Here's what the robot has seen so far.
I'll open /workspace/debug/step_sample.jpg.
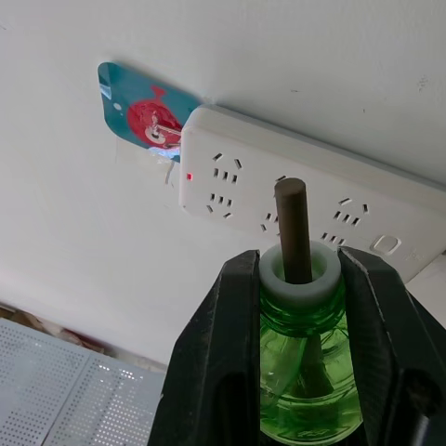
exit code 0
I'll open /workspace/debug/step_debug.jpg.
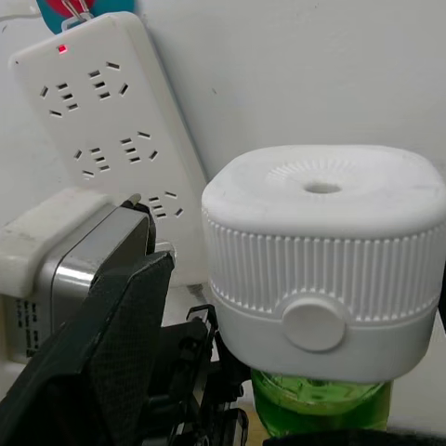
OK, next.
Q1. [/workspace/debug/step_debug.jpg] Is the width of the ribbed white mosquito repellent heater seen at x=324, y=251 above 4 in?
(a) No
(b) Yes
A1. a

